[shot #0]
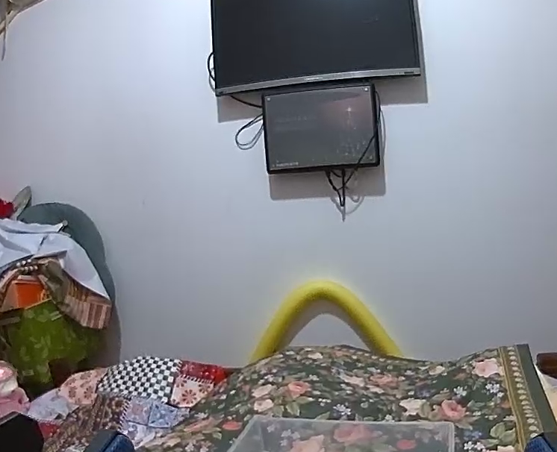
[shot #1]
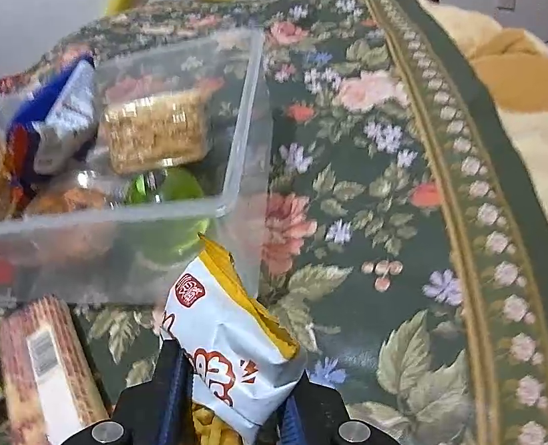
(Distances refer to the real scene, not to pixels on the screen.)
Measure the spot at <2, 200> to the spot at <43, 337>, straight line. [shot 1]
0.10 metres
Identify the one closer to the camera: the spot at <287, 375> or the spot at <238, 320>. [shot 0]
the spot at <287, 375>
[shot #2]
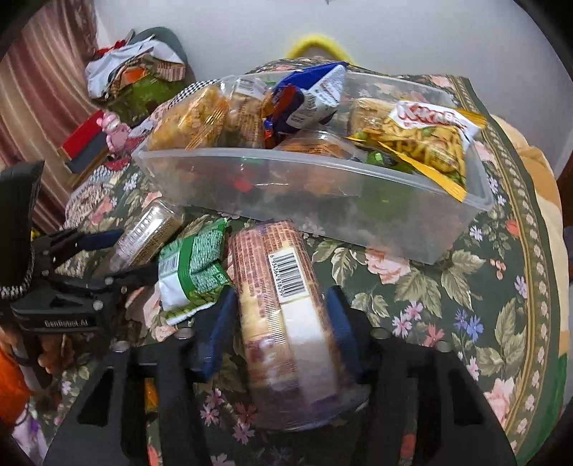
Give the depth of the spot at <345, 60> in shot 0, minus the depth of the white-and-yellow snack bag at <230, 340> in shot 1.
1.41 metres
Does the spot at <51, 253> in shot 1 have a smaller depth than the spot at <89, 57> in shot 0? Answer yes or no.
yes
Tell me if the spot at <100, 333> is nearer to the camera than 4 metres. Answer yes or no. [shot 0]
yes
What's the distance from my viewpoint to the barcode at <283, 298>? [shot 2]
0.10 metres
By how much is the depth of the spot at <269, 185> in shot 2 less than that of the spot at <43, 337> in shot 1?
0.04 metres
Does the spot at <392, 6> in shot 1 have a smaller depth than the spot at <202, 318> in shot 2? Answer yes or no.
no
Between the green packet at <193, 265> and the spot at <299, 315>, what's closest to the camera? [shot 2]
the spot at <299, 315>
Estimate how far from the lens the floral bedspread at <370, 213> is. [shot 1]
0.21 metres
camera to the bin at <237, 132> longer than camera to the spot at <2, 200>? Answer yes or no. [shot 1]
no
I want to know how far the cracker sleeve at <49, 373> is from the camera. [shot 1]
0.14 metres
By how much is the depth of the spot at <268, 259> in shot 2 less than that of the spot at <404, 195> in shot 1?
0.10 metres
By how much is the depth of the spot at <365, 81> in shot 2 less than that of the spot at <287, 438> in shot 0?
0.38 metres
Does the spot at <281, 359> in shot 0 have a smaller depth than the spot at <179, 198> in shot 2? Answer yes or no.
no
